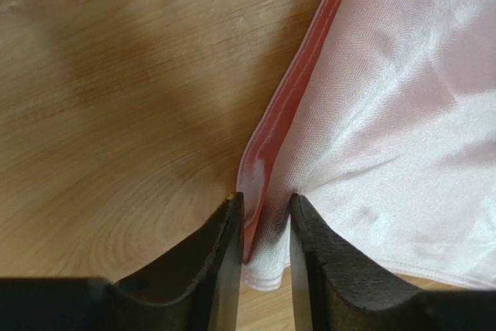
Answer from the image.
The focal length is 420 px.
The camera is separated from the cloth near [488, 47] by 169 mm.
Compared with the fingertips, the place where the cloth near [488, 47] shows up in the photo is higher.
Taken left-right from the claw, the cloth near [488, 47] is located 89 mm right.
